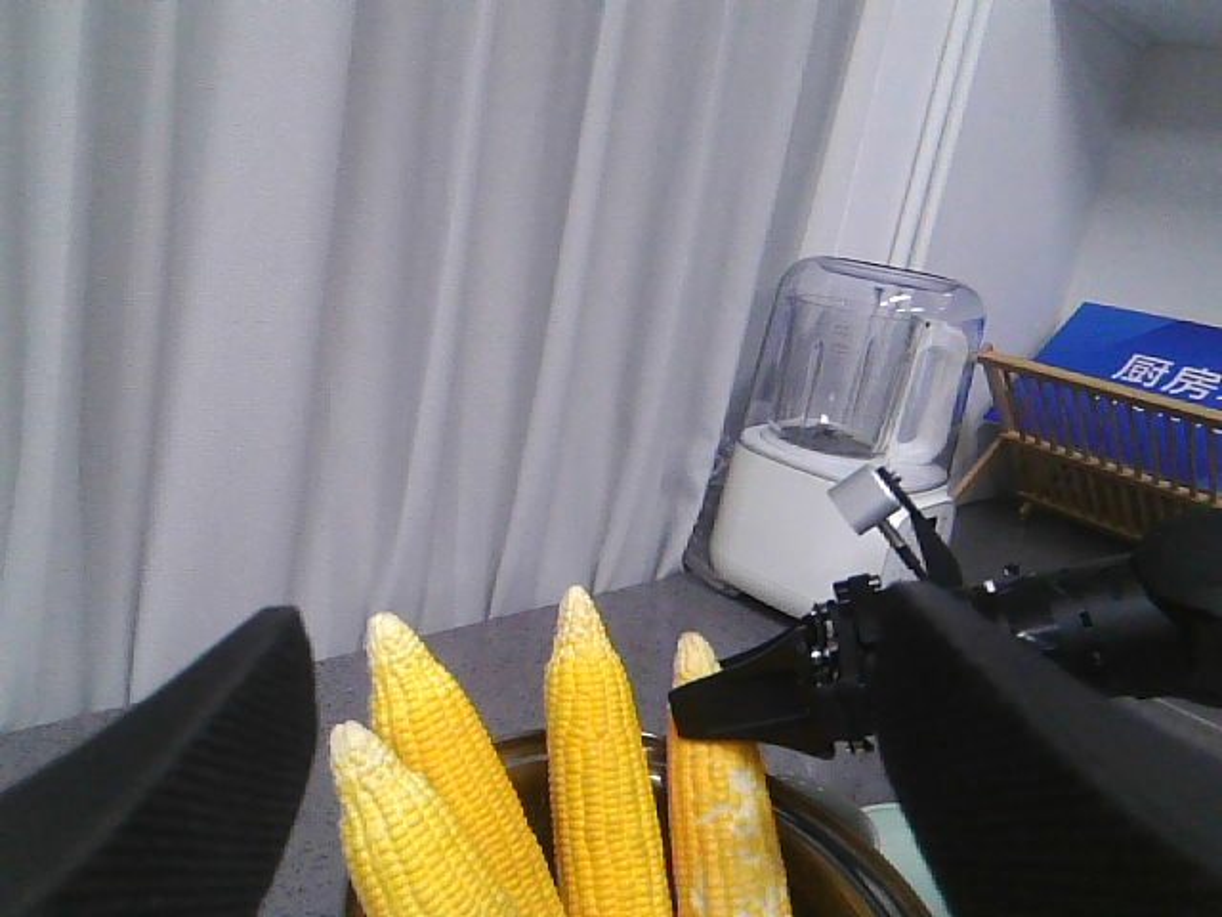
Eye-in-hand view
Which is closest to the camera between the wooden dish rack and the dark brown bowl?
dark brown bowl
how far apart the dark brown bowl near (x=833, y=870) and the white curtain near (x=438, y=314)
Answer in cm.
46.3
